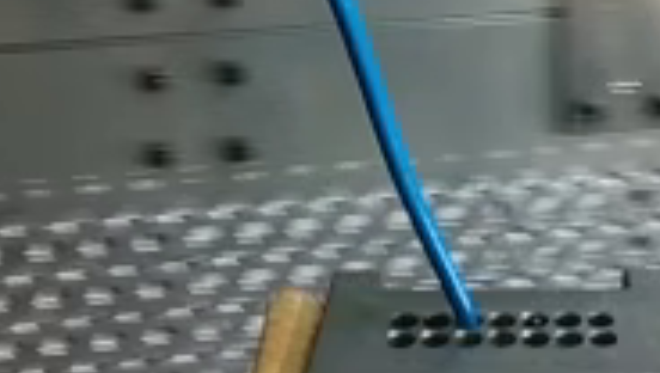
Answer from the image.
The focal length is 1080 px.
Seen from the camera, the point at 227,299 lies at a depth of 453 millimeters.
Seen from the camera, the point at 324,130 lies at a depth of 434 millimeters.
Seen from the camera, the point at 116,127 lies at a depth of 436 millimeters.
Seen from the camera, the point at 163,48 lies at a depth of 428 millimeters.
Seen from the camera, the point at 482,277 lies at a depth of 449 millimeters.
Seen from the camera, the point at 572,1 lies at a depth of 413 millimeters.
